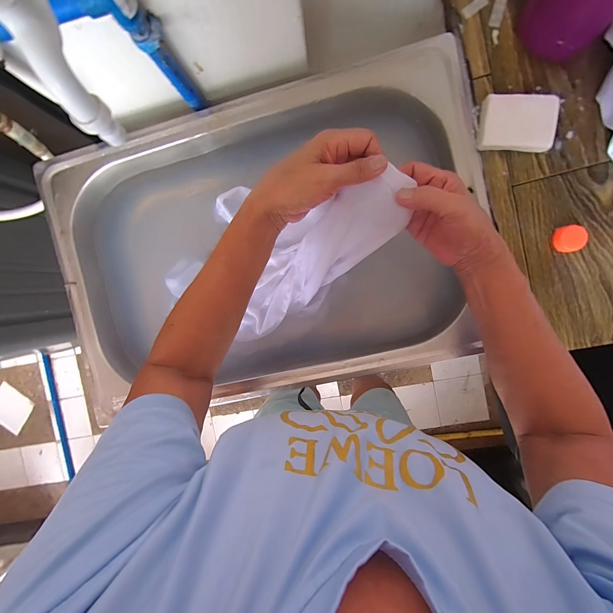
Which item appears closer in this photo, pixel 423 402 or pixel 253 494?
pixel 253 494

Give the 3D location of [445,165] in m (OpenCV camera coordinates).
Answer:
(0.187, -0.189, 0.376)

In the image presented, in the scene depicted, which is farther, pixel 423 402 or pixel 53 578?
pixel 423 402

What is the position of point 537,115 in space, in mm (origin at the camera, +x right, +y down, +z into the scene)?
(269, -223, 326)

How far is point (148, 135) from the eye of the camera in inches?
15.41

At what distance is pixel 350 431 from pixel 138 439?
171 millimetres

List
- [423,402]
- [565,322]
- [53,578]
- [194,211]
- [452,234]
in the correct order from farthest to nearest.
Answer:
[423,402]
[194,211]
[565,322]
[452,234]
[53,578]

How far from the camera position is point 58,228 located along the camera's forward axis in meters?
0.414

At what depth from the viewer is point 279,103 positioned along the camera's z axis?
37.6 centimetres

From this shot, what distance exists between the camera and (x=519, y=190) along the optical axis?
0.351 metres

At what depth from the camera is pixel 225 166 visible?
1.542 feet

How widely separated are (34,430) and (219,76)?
1840mm

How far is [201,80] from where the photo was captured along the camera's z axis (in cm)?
36.6

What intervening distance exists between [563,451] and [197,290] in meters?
0.374

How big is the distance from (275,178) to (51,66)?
149 mm

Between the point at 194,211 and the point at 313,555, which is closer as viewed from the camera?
the point at 313,555

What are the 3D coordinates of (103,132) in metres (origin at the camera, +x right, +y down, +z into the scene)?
(-0.140, -0.120, 0.193)

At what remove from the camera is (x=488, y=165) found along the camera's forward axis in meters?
0.353

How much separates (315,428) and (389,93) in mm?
415

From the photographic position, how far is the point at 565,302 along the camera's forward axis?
35.6cm

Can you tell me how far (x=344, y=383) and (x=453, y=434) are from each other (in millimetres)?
505

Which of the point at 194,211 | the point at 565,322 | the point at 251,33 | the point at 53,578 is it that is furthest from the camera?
the point at 194,211

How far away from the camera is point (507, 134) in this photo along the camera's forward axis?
334mm
